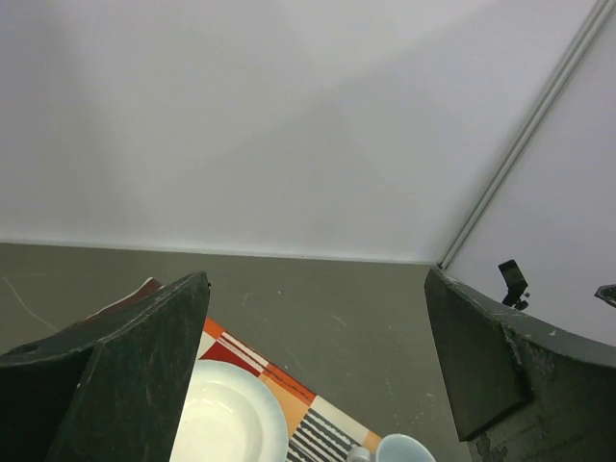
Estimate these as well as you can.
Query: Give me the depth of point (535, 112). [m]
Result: Roughly 0.942 m.
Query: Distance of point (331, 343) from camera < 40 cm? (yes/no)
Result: No.
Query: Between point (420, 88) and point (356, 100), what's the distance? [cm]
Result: The distance is about 15.2 cm.
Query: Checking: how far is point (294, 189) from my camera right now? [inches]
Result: Close to 33.1 in.
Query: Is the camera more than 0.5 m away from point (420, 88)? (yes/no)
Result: Yes.
